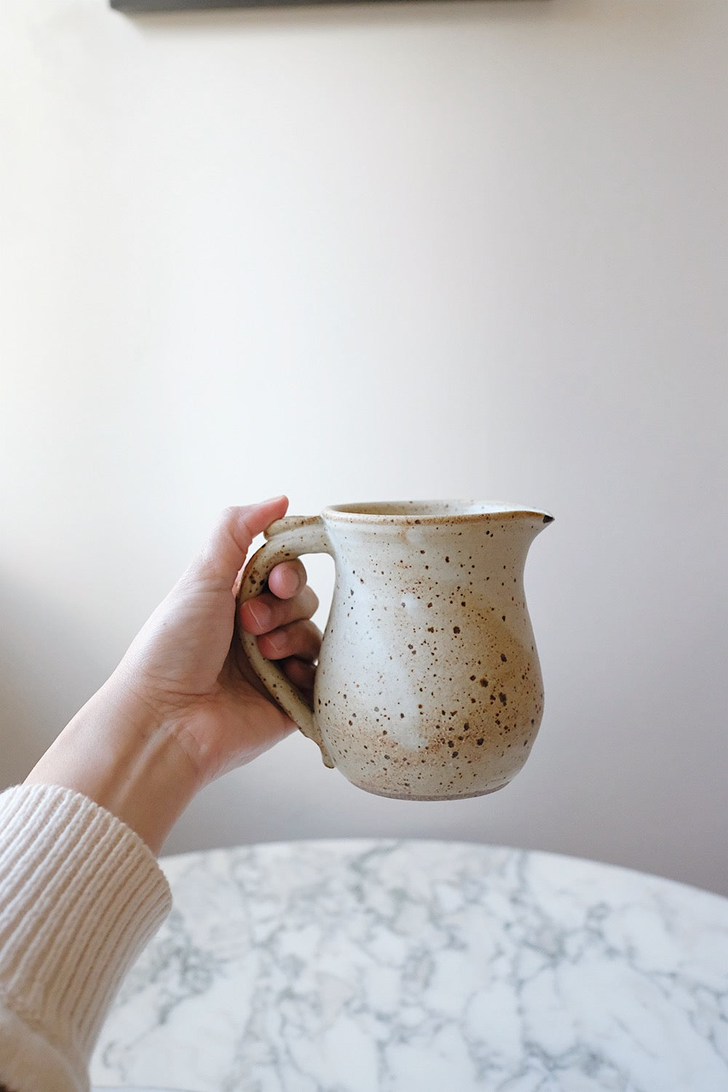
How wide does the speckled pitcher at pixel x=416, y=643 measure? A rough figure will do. 11 cm
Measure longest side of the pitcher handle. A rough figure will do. 11 cm
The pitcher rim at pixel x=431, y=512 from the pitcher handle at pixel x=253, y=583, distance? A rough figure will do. 9 cm
